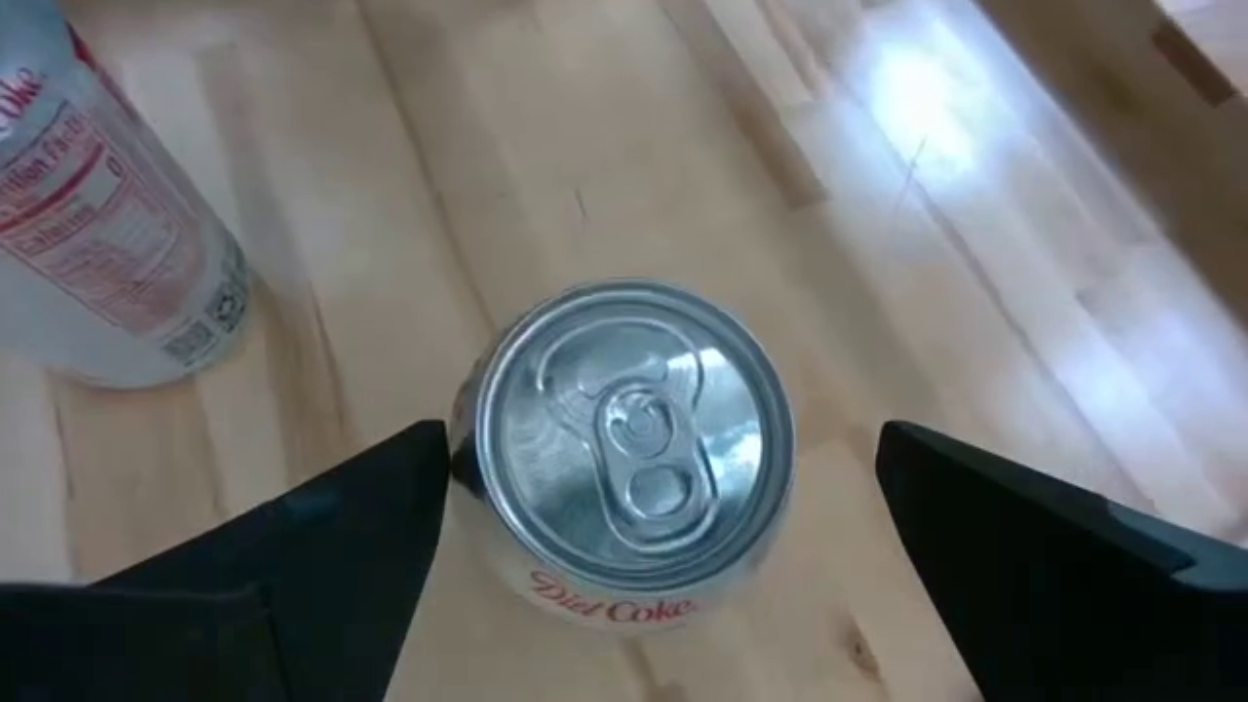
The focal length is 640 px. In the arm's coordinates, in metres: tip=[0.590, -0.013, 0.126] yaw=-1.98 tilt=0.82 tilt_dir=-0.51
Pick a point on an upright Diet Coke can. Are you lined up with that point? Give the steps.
Upright Diet Coke can: pixel (628, 463)
Going straight down, the gripper lands at: (681, 453)
Gap right in the image ≈ -0.010 m
Gap up in the image ≈ -0.003 m
Image right, in the arm's axes = (cos(yaw), sin(yaw)) = (cos(-1.98), sin(-1.98)) = (-0.398, -0.917)
Image up, in the arm's axes = (-sin(yaw), cos(yaw)) = (0.917, -0.398)
Move = gap right × image right + gap up × image up = -0.010 × (-0.398, -0.917) + (-0.003) × (0.917, -0.398) = (0.001, 0.010) m
New position = tip + move = (0.590, -0.013) + (0.001, 0.010) = (0.591, -0.003) m
Distance to move = √(0.001² + 0.010²) = 0.010 m
Lined up (within 0.02 m)? 0.010 < 0.02, so yes
